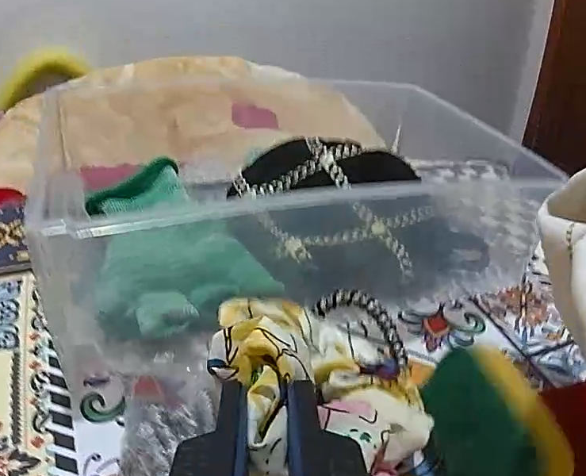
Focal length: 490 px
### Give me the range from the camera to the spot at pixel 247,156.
~32.8 centimetres.

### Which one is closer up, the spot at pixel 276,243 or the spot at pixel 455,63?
The spot at pixel 276,243.

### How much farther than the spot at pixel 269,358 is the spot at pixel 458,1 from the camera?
~171.5 centimetres.

